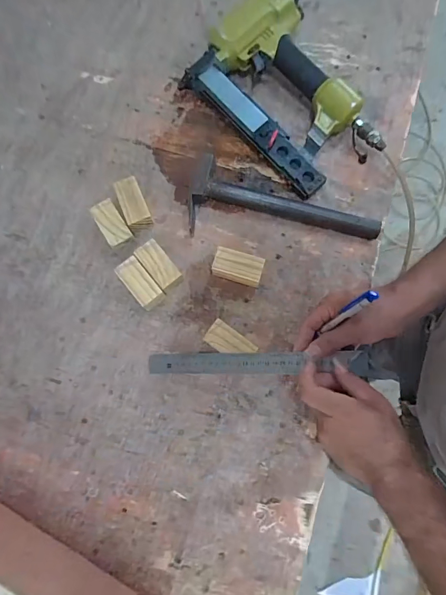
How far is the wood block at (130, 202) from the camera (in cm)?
57.0
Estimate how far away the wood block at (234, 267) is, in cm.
55.4
